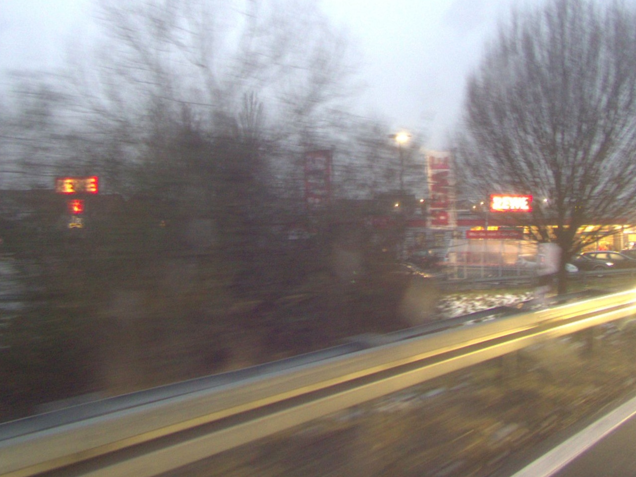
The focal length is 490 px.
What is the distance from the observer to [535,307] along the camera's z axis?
821 inches

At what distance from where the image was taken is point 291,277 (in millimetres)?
5854

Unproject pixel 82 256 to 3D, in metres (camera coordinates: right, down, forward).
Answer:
(-1.99, 0.15, 4.05)

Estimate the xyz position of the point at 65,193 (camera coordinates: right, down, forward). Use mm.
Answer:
(-2158, -369, 4073)

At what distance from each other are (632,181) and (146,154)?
38.8 feet

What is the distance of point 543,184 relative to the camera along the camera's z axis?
43.0 ft

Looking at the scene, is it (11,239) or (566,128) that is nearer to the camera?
(11,239)

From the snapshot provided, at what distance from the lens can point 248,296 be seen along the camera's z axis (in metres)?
13.6

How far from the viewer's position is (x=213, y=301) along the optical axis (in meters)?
11.9

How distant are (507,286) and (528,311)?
25.1 feet

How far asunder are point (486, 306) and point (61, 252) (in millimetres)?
19881

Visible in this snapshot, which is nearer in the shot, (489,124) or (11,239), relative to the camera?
(11,239)

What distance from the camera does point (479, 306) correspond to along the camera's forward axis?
71.1 ft

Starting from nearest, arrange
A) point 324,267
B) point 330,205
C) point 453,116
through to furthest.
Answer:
1. point 324,267
2. point 330,205
3. point 453,116

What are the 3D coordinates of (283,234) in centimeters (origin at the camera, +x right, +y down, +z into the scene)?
(-45, -5, 632)

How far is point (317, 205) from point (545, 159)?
886cm

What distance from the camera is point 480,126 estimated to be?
12073 millimetres

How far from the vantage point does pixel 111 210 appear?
3999 millimetres

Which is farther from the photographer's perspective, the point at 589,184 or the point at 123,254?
the point at 589,184

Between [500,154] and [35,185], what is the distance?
996 cm

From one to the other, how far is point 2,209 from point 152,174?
1.50 m

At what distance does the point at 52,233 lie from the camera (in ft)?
14.2

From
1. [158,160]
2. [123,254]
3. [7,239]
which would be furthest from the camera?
[158,160]
